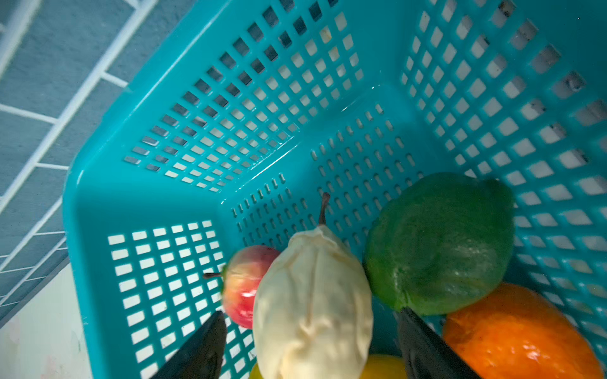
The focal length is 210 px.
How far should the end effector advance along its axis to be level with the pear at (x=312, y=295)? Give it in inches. 0.4
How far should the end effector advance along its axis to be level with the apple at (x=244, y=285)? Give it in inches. 1.8
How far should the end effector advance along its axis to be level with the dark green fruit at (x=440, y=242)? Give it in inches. 0.6
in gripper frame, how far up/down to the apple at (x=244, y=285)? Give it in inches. down by 1.2
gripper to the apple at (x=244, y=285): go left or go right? left
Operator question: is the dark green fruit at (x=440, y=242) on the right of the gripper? Yes
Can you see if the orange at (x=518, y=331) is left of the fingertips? No
